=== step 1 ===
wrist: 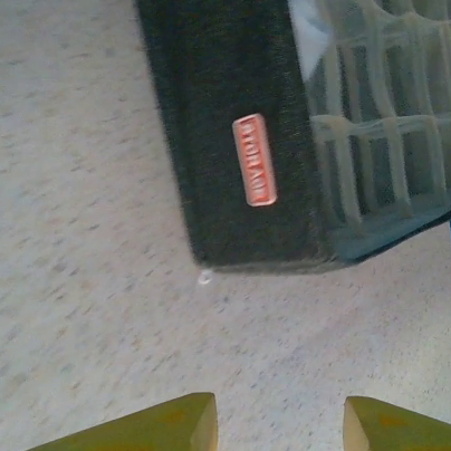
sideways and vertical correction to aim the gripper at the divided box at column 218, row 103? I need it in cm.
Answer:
left 3.4 and up 4.1
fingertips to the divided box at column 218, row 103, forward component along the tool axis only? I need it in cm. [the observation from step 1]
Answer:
17.8
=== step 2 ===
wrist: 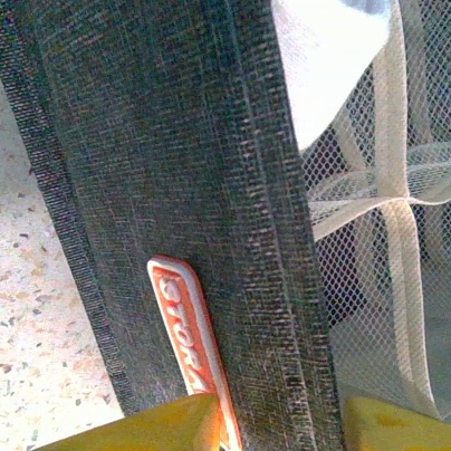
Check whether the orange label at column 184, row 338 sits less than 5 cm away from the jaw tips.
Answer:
yes
